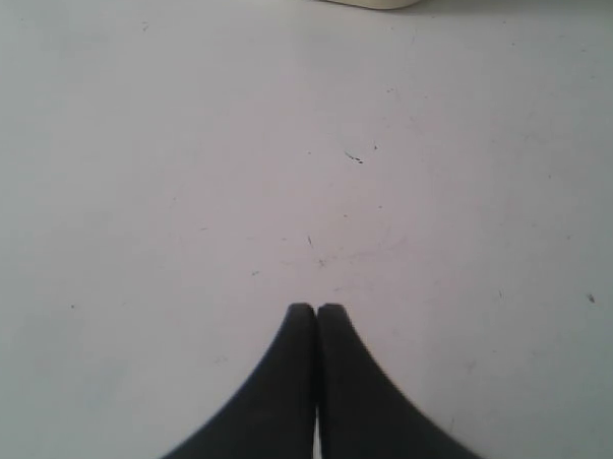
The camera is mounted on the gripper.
What's the depth to the surface at (63, 26) in inches? Answer in JSON.
Answer: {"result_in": 18.8}
How do the surface at (200, 156) and the surface at (461, 29) compare, which is closer to the camera? Answer in JSON.
Answer: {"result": "surface at (200, 156)"}
For this image, determine the depth of the matte white bench at (190, 138). Report lengths in inches. Answer in JSON.
Answer: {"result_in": 14.1}
Order the surface at (316, 45) and the surface at (263, 137) by distance to the camera: which is closest? Answer in JSON.
Answer: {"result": "surface at (263, 137)"}
camera to the surface at (45, 331) distance pls
Report lengths in inches. Answer in JSON.
Answer: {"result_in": 10.3}
How far apart are the surface at (63, 26) and the matte white bench at (190, 138) in real space, point to point in inches? Answer in JSON.
Answer: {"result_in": 9.1}
Compute the depth of the surface at (1, 190) in camera coordinates. Report lengths in inches. Answer in JSON.
Answer: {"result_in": 13.3}
How far do you reckon the surface at (1, 190) is from the surface at (263, 137) in inches? Answer in JSON.
Answer: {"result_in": 7.0}
